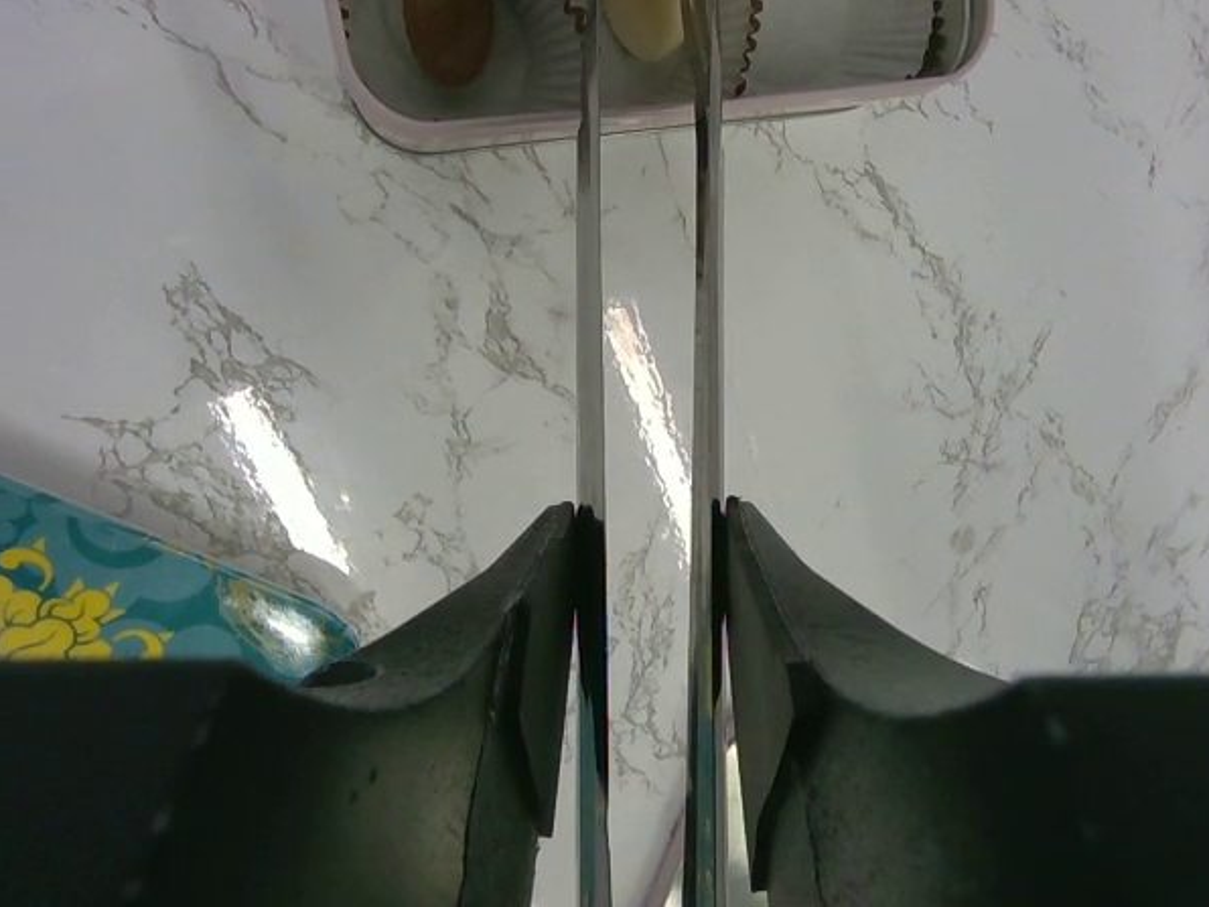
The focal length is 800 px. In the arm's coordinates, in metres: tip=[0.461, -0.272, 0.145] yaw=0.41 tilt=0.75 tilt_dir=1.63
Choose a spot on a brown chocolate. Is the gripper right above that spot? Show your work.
Brown chocolate: pixel (449, 13)
Going straight down, the gripper lands at: (536, 412)
Error right in the picture ≈ -0.025 m
Error up in the picture ≈ 0.116 m
Picture right, in the arm's axes = (cos(yaw), sin(yaw)) = (cos(0.41), sin(0.41)) = (0.917, 0.399)
Picture up, in the arm's axes = (-sin(yaw), cos(yaw)) = (-0.399, 0.917)
Move = error right * picture right + error up * picture up = -0.025 * (0.917, 0.399) + 0.116 * (-0.399, 0.917) = (-0.069, 0.096) m
Target = tip + move = (0.461, -0.272) + (-0.069, 0.096) = (0.392, -0.176) m
Distance to move = sqrt((-0.069)^2 + 0.096^2) = 0.118 m
Lined up (within 0.02 m)? 0.118 >= 0.02, so no
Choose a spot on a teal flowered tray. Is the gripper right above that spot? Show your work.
Teal flowered tray: pixel (92, 587)
Going straight down, the gripper lands at: (536, 412)
Error right in the picture ≈ -0.136 m
Error up in the picture ≈ -0.044 m
Picture right, in the arm's axes = (cos(yaw), sin(yaw)) = (cos(0.41), sin(0.41)) = (0.917, 0.399)
Picture up, in the arm's axes = (-sin(yaw), cos(yaw)) = (-0.399, 0.917)
Move = error right * picture right + error up * picture up = -0.136 * (0.917, 0.399) + (-0.044) * (-0.399, 0.917) = (-0.107, -0.095) m
Target = tip + move = (0.461, -0.272) + (-0.107, -0.095) = (0.354, -0.367) m
Distance to move = sqrt((-0.107)^2 + (-0.095)^2) = 0.143 m
Lined up (within 0.02 m)? 0.143 >= 0.02, so no
